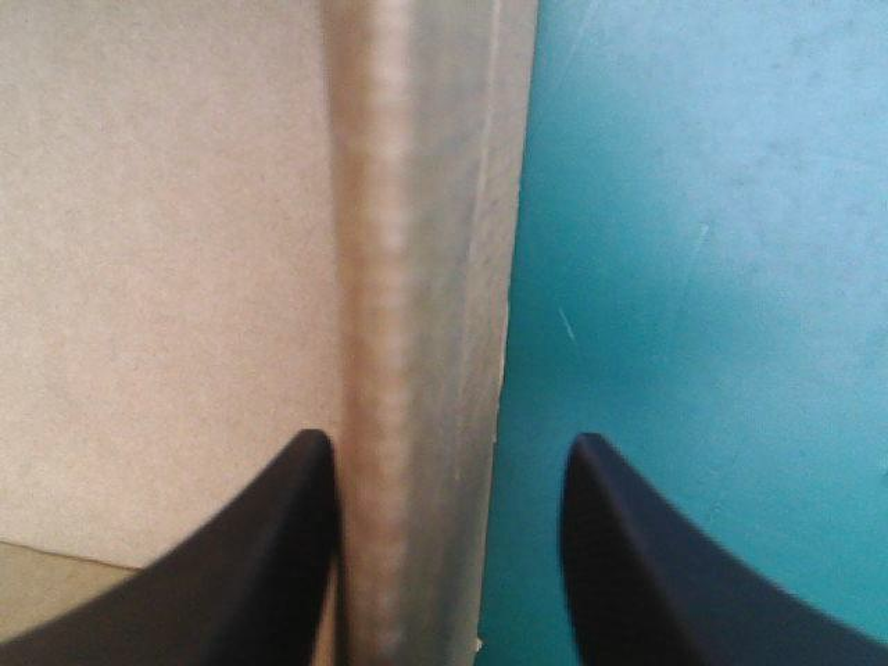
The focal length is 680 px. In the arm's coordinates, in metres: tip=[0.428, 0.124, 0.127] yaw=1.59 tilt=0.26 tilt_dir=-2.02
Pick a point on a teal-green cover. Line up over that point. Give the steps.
Teal-green cover: at (698, 297)
Spot straight below the gripper: (487, 399)
Offset right in the image ~ 0.045 m
Offset up in the image ~ 0.027 m
Image right, in the arm's axes = (cos(yaw), sin(yaw)) = (cos(1.59), sin(1.59)) = (-0.019, 1.000)
Image up, in the arm's axes = (-sin(yaw), cos(yaw)) = (-1.000, -0.019)
Move = offset right * image right + offset up * image up = 0.045 * (-0.019, 1.000) + 0.027 * (-1.000, -0.019) = (-0.028, 0.044) m
Goal = tip + move = (0.428, 0.124) + (-0.028, 0.044) = (0.400, 0.168) m
Length of the move = sqrt((-0.028)**2 + 0.044**2) = 0.052 m
Lined up to begin with (within 0.02 m)? 0.052 >= 0.02, so no
